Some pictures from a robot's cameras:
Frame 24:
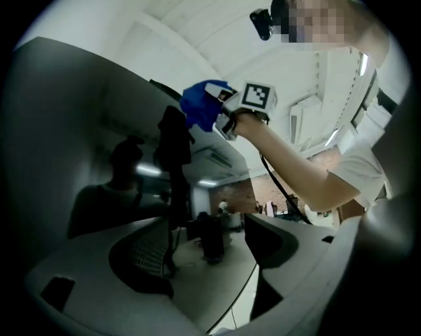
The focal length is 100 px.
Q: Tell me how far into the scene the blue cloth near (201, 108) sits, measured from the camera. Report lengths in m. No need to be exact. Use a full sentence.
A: Measured from the camera, the blue cloth near (201, 108) is 0.24 metres away.
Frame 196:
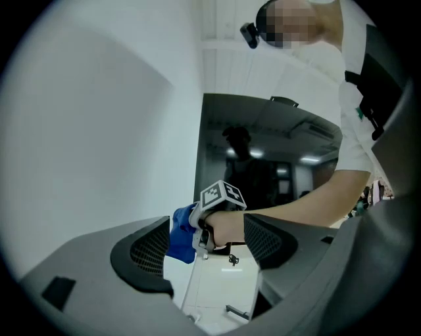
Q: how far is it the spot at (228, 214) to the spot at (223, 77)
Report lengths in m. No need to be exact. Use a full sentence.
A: The distance separating the spot at (228, 214) and the spot at (223, 77) is roughly 1.84 metres.
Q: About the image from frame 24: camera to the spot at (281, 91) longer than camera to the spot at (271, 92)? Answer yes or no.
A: Yes.
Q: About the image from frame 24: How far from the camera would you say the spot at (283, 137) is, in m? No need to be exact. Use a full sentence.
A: From where the picture was taken, the spot at (283, 137) is about 2.44 metres away.
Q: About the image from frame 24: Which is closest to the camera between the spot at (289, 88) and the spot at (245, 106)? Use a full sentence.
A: Of the spot at (245, 106) and the spot at (289, 88), the one nearer the lens is the spot at (245, 106).
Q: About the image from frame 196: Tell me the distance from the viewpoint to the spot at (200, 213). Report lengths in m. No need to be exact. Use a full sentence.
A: The range from the camera to the spot at (200, 213) is 0.19 metres.
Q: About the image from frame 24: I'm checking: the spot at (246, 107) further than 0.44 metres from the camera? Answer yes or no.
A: No.
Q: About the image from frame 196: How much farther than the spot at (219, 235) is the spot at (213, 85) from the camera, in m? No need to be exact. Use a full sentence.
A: The spot at (213, 85) is farther from the camera than the spot at (219, 235) by 1.22 metres.
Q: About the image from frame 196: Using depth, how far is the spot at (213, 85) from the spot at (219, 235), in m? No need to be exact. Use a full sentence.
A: Measured in 3D, the distance from the spot at (213, 85) to the spot at (219, 235) is 1.94 metres.
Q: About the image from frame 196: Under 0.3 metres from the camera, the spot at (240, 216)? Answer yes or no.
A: Yes.
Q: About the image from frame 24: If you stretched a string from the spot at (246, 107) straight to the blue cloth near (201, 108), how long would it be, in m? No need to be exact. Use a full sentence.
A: Measured point to point, the spot at (246, 107) and the blue cloth near (201, 108) are 0.12 metres apart.
